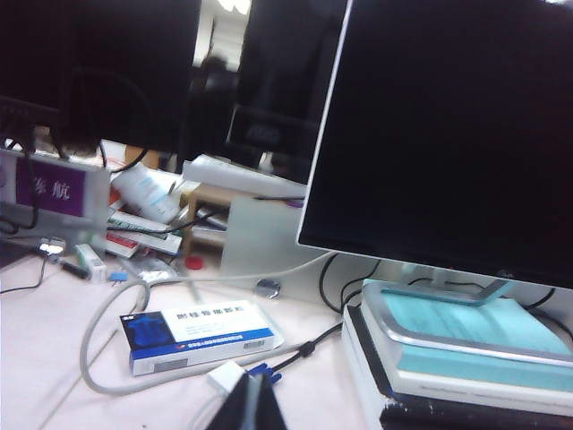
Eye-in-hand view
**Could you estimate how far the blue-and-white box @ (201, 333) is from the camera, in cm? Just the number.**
54.0

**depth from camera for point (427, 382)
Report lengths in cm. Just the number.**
46.3

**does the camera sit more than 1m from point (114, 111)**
No.

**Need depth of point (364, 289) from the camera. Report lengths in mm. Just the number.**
584

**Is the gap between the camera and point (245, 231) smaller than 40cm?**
No.

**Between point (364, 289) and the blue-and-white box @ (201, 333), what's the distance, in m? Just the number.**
0.234

